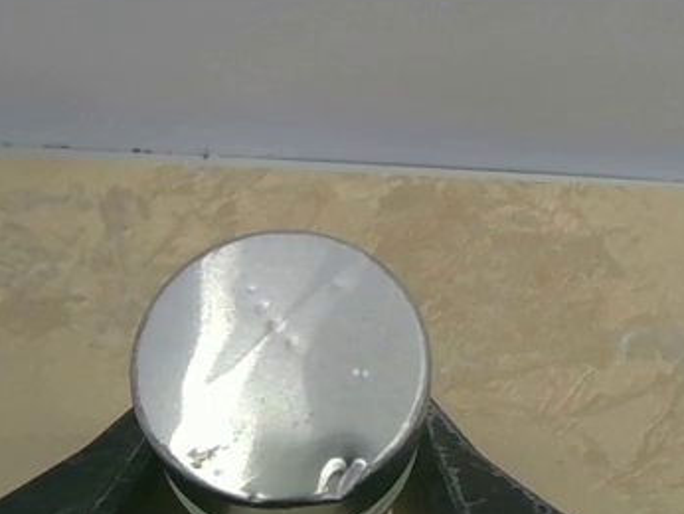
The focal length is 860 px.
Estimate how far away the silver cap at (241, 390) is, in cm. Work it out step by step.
Real size ≈ 3.4 cm
Edge pixels: (133, 390), (427, 390)
Size in the image = 427 − 133 = 294 px
Distance from the camera = focal length × real size ÷ size in the image = 860 × 3.4 ÷ 294 = 9.9 cm
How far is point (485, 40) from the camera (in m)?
0.340
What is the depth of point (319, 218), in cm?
38.8
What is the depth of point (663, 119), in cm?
38.2
